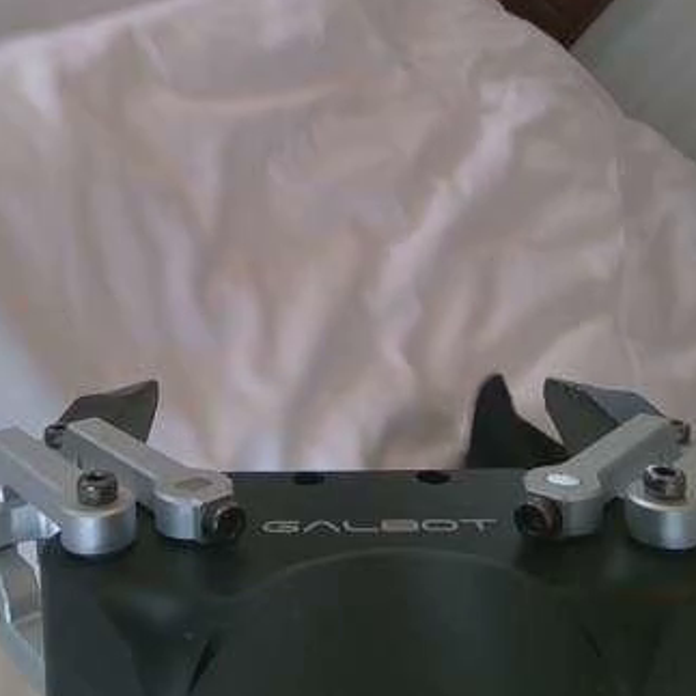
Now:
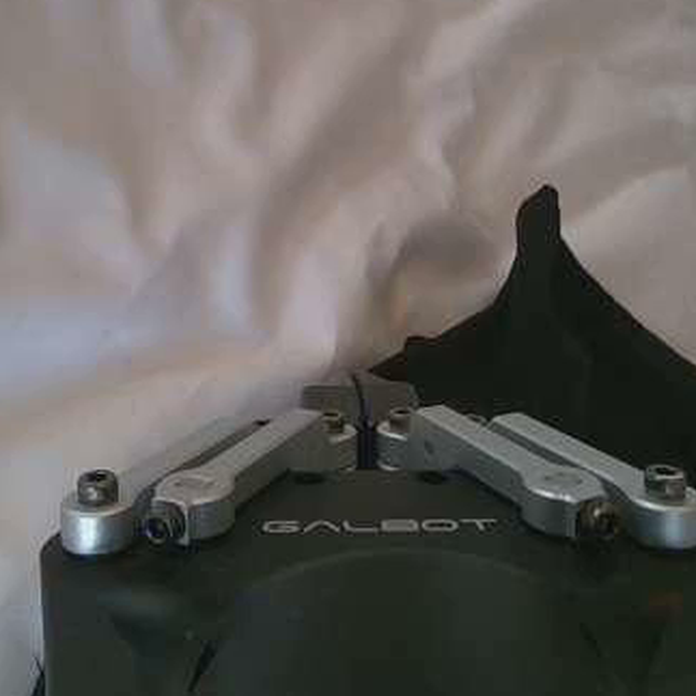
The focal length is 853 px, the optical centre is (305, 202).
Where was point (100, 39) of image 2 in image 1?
[160, 329]
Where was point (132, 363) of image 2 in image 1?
hidden
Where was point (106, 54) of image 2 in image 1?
[165, 338]
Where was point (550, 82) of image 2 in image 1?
[480, 273]
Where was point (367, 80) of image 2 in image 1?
[339, 309]
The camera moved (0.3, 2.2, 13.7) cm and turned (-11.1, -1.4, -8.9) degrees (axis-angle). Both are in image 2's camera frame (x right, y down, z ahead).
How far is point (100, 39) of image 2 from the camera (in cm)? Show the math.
Same point in image 1: (160, 329)
Lens distortion: small
Without the rotation = (160, 329) rotated by (11.1, 1.4, 8.9) degrees = (177, 141)
Shift in y = 141 − 39 = 102 px
Pixels from centre = 141 − 202 = -61 px
Depth = (focal length × move down − pixels from centre × move ahead) / shift = (853 × 2.2 − (-61) × 13.7) / 102 = (1876.6 − (-835.7)) / 102 = 2712.3 / 102 = 26.6 cm
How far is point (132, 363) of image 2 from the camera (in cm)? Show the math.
Same point in image 1: hidden, so can't triangulate
Estimated depth ≈ 22.0 cm
